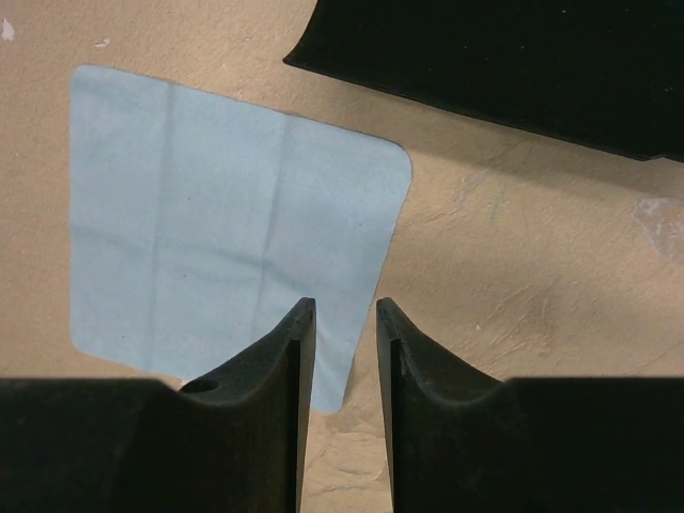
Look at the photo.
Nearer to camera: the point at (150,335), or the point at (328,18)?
point at (328,18)
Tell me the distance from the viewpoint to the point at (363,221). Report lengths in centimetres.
17.5
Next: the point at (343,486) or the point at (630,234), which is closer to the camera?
point at (630,234)
